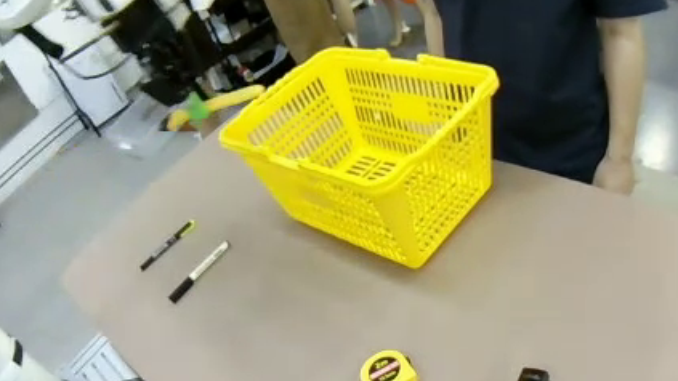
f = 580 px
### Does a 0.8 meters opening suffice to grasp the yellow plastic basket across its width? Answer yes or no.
Yes.

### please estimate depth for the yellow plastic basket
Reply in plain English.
Around 0.983 meters.

